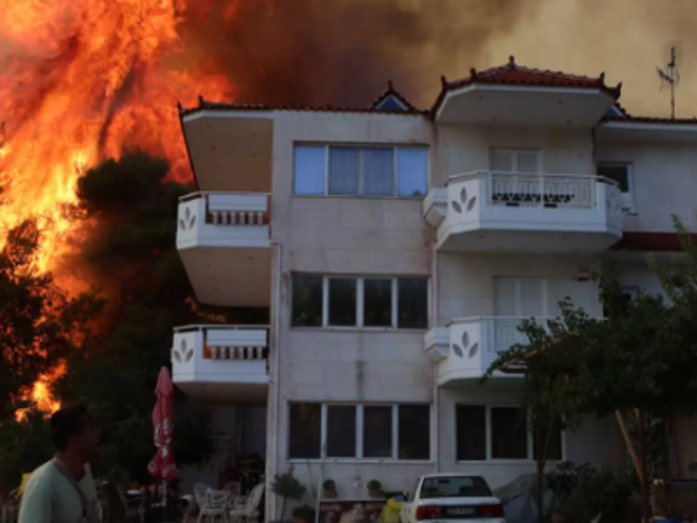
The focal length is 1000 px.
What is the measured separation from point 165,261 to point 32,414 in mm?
10950

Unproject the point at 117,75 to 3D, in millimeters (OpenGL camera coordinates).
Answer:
(-10728, 8637, -45802)

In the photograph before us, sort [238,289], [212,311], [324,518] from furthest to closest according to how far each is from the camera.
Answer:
[212,311]
[238,289]
[324,518]

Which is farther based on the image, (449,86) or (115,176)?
(115,176)

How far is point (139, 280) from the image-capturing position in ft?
126

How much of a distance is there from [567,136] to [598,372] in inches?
489

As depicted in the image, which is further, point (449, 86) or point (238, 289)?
point (238, 289)

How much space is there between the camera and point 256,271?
2652 centimetres

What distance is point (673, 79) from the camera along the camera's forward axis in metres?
30.6

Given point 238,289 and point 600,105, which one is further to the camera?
point 238,289

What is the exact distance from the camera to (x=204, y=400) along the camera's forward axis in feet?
94.1

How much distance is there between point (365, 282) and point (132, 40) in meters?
26.8

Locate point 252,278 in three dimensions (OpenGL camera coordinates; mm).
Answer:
(-2629, -467, -27357)

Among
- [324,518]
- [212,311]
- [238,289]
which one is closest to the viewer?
[324,518]

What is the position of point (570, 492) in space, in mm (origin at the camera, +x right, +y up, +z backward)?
(4490, -4656, -20315)

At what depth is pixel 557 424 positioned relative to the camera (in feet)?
73.9

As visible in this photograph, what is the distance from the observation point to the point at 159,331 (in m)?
33.8

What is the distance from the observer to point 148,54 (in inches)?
1846

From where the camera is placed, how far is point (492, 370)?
20.1m

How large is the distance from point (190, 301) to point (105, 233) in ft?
15.4

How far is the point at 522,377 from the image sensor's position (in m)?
22.5

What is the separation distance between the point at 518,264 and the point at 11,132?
27.3 metres

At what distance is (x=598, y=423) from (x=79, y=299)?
18.0 meters
